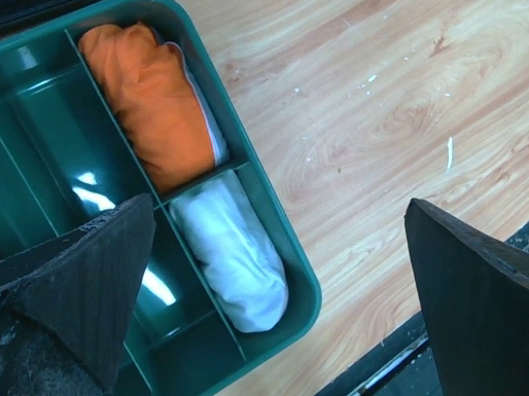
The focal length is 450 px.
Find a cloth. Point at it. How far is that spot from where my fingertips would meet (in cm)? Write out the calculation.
Where the fingertips would meet: at (278, 205), depth ≈ 14.9 cm
Cloth: at (218, 223), depth ≈ 30.4 cm
Ahead = object depth − fingertip depth = 30.4 − 14.9 = 15.5 cm
Right of the fingertips ≈ -4.2 cm
Down from the fingertips ≈ 3.1 cm
Distance = √(ahead² + right² + down²) = √(15.5² + (-4.2)² + 3.1²) = 16.4 cm
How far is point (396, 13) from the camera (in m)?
0.392
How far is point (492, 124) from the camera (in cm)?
43.1
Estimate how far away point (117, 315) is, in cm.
11.7
